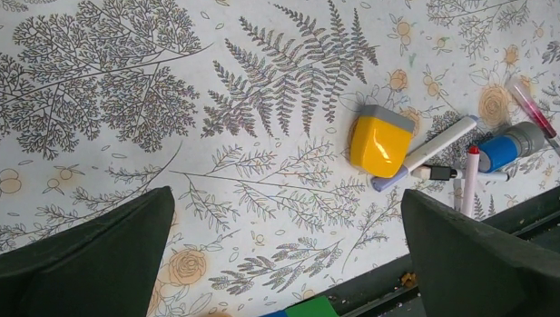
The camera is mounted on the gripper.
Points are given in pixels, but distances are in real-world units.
the spot at (x=116, y=303) → the spot at (x=213, y=282) length:
19.4 centimeters
range the spot at (x=257, y=129) to the spot at (x=403, y=161):
12.2 centimeters
depth reading for the spot at (x=116, y=303):
10.4 centimeters
the spot at (x=393, y=173) range from camera:
31.5 centimeters
the spot at (x=403, y=161) camera depth:
31.5 centimeters
the spot at (x=297, y=301) z-depth:
31.7 centimeters
estimated 3D distance, the spot at (x=297, y=301) to the spot at (x=266, y=249):
5.3 centimeters
distance from camera to the spot at (x=266, y=249):
30.3 centimeters
